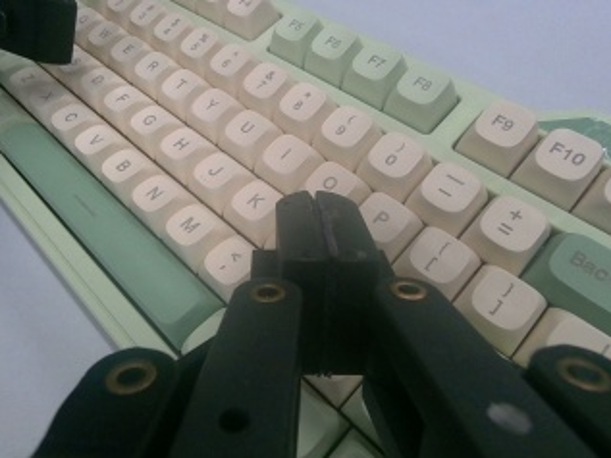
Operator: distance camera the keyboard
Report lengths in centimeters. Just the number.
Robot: 15.0
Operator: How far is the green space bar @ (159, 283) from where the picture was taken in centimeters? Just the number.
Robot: 12.1
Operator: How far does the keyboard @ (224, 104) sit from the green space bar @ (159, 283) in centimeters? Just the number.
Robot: 6.9
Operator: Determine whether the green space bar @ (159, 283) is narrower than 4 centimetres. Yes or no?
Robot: Yes
